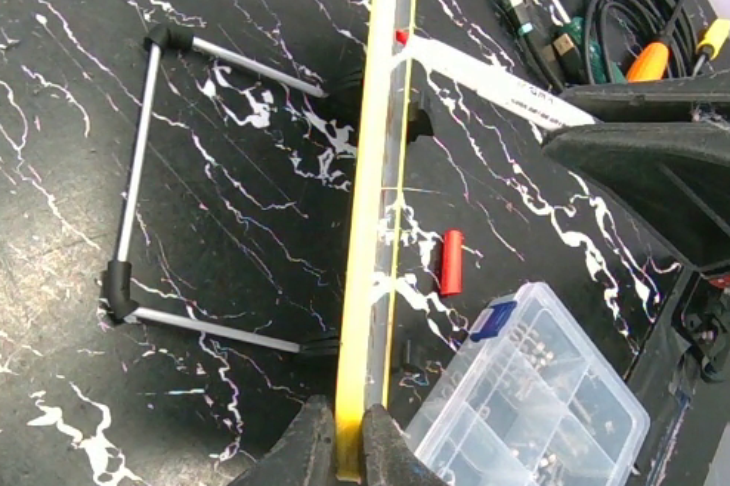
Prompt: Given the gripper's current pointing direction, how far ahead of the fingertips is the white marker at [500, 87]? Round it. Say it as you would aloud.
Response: Eleven centimetres

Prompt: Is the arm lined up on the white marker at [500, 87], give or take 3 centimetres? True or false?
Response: False

